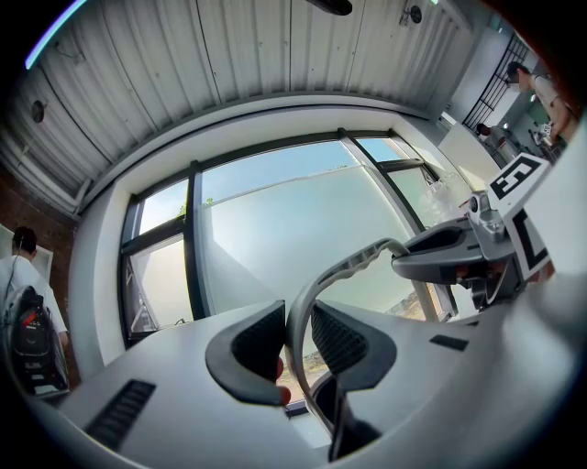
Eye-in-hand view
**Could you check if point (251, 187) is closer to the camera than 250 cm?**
Yes

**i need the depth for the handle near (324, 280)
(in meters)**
Approximately 0.099 m

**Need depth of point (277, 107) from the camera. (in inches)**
Approximately 42.0 in

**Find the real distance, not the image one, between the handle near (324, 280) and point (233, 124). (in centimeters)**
Approximately 145.1 cm

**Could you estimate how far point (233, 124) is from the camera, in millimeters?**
Approximately 985 mm

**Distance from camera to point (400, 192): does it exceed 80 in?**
No

